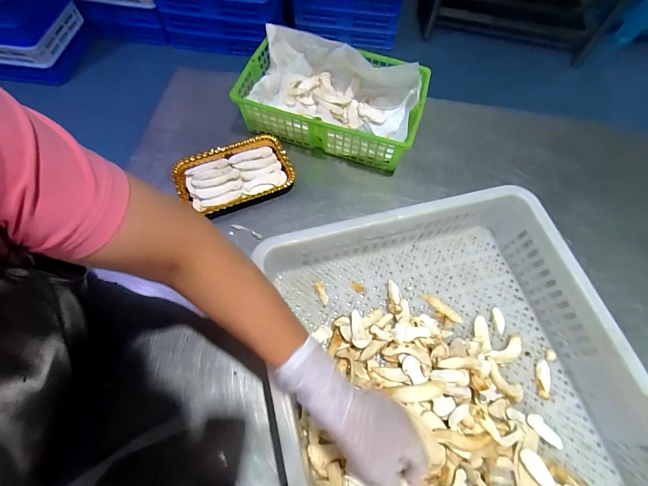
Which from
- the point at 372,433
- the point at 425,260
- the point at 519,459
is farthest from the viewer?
the point at 425,260

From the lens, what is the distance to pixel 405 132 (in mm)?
597

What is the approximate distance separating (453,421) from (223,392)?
296mm

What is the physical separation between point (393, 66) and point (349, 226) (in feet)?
1.09

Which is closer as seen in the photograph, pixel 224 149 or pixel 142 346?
pixel 142 346

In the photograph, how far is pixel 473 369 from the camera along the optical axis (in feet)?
1.40

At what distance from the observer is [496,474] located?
1.305 feet

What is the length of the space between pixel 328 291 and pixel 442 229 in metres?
0.20

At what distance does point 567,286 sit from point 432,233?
18.9 centimetres

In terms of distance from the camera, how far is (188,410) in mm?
438

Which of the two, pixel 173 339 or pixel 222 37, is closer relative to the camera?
pixel 173 339

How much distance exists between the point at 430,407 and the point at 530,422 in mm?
135

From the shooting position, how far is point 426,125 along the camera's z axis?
0.67m

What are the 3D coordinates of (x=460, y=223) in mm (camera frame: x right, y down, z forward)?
(219, -31, 515)

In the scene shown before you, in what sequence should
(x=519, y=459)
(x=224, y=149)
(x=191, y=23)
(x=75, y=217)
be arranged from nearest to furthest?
(x=75, y=217) < (x=519, y=459) < (x=224, y=149) < (x=191, y=23)

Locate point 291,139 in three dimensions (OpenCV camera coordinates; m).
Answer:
(-0.060, -0.192, 0.608)

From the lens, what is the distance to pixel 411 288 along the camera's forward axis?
1.650ft

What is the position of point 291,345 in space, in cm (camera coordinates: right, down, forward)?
(-3.0, 9.7, 31.2)

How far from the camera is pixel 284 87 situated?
2.092ft

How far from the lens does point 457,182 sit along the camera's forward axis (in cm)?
58.9

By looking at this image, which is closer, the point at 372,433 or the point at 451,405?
the point at 372,433

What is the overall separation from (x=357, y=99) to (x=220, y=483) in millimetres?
654

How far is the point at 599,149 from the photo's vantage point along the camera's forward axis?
0.58m
